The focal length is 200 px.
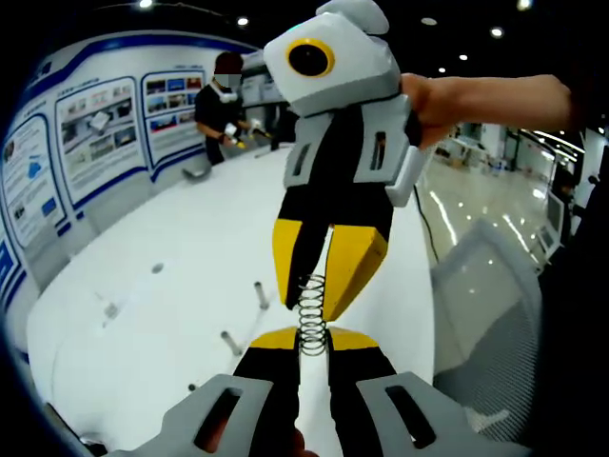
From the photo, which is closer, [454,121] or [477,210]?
[454,121]

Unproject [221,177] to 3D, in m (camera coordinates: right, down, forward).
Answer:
(-0.451, -0.290, 0.958)

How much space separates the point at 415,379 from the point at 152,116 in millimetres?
2473

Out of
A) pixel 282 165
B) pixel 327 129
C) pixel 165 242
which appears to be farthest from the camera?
pixel 282 165

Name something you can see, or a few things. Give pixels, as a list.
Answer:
- small coil spring (311, 317)

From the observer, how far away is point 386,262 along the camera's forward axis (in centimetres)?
40.1

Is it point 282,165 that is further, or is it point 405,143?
point 282,165

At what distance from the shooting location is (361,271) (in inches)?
3.35

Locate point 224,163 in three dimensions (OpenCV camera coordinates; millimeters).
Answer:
(-577, -482, 1250)

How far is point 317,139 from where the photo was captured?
0.391ft

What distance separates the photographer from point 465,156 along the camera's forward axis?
4.014 metres

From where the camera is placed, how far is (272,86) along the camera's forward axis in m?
2.048

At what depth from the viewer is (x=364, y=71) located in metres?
0.079

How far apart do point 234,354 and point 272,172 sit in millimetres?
856

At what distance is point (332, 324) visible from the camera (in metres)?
0.289

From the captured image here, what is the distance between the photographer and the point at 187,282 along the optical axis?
0.362 m

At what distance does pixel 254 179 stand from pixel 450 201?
2.946 meters

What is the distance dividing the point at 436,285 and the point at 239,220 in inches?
20.96
